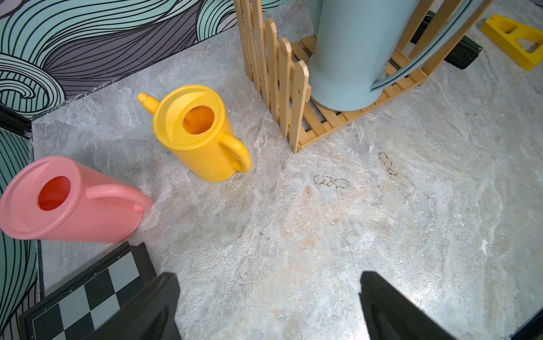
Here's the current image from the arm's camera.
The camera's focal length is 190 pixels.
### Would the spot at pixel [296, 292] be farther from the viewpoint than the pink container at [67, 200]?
Yes.

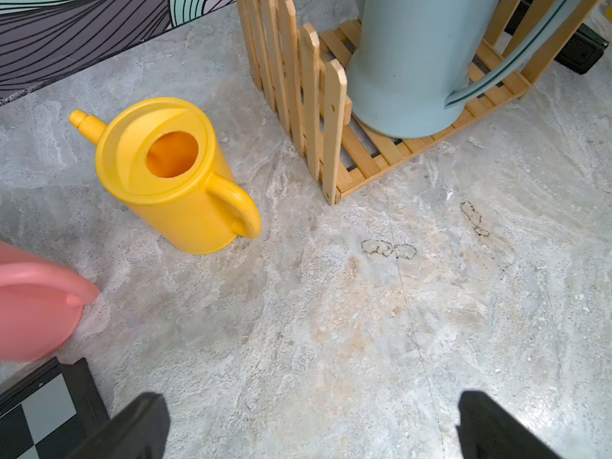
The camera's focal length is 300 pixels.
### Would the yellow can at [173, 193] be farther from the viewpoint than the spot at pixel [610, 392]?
No.

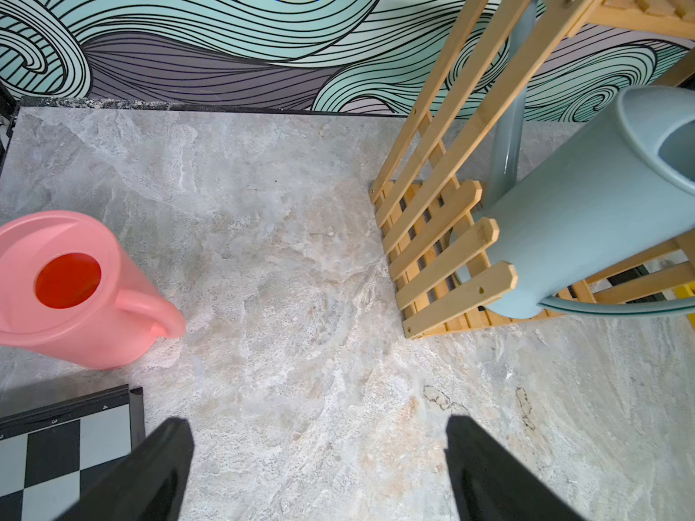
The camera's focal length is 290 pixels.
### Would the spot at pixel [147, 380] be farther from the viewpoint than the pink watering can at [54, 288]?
Yes.

